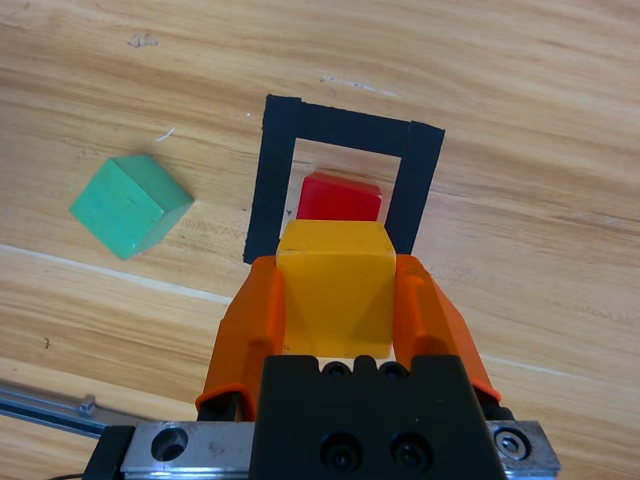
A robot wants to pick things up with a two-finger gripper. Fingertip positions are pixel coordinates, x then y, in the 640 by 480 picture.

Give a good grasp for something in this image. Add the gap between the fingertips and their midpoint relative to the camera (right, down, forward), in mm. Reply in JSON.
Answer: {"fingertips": [[85, 168], [202, 241]], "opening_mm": 83, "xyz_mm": [-107, -26, 239]}

